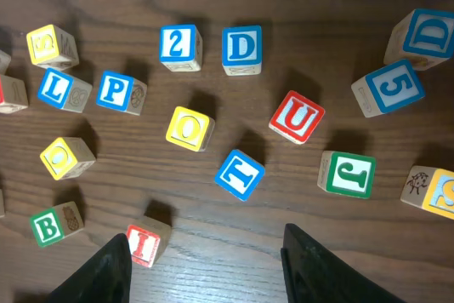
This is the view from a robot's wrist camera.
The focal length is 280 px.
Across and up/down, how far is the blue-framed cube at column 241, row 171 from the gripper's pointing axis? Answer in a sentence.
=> Go 0.033 m right and 0.031 m down.
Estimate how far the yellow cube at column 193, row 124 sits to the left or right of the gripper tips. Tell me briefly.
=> Around 0.005 m left.
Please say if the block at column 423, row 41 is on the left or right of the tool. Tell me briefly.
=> Looks like right.
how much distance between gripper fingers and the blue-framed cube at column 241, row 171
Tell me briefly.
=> 0.125 m, roughly.
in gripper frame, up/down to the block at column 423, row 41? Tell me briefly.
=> 0.062 m up in the wrist view.
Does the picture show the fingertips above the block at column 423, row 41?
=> No.
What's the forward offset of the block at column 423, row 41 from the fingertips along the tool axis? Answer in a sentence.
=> It's 0.130 m.
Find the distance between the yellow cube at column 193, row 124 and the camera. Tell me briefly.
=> Roughly 0.221 m.
